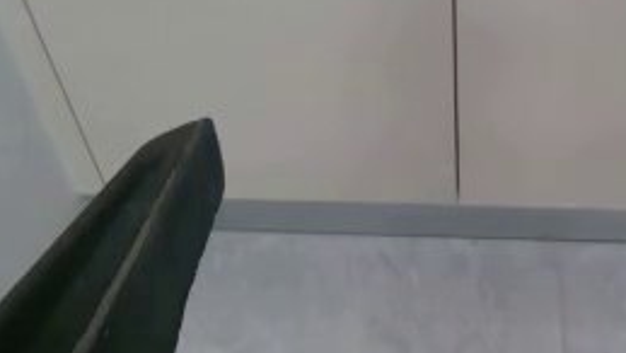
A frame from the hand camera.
farther object (the surface at (296,303) | the surface at (93,68)):
surface at (296,303)
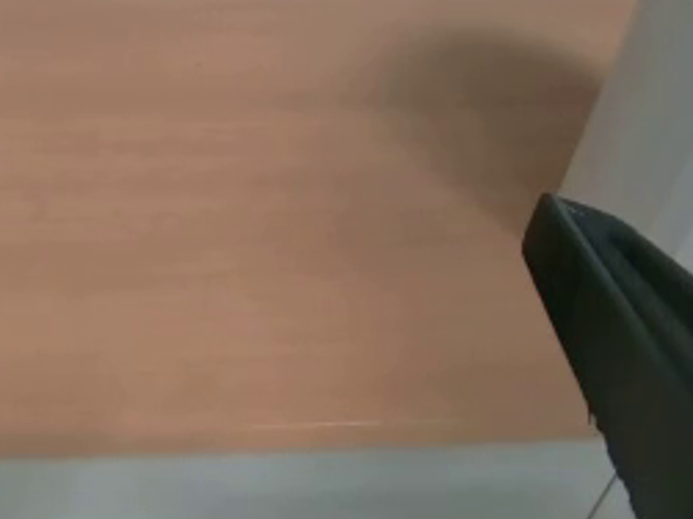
farther object (the surface at (349,335) | the surface at (222,448)):
surface at (349,335)
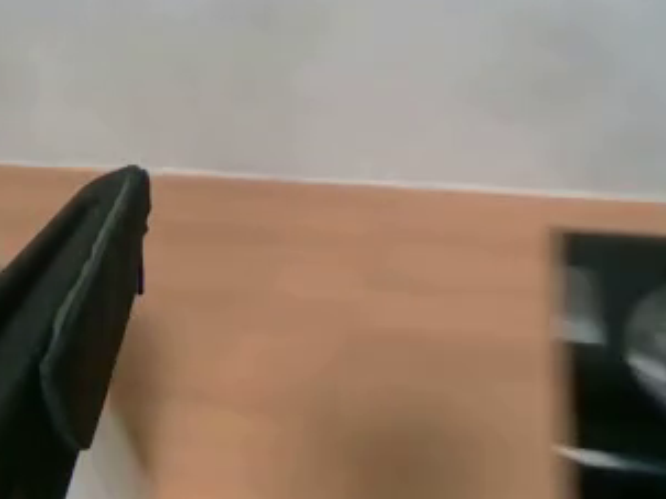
farther object (the surface at (168,130) | the surface at (522,473)):
surface at (168,130)
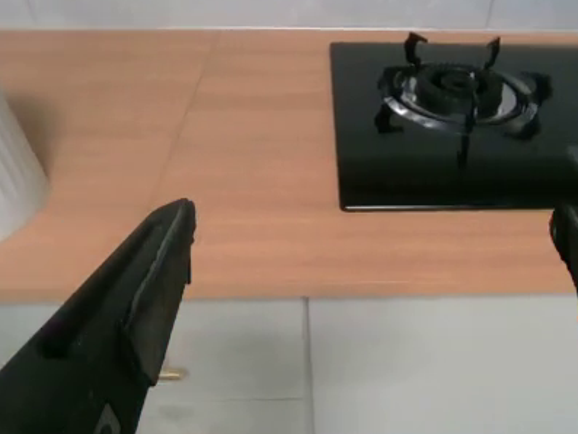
farther object (the surface at (342,146) | the surface at (217,26)):
surface at (217,26)
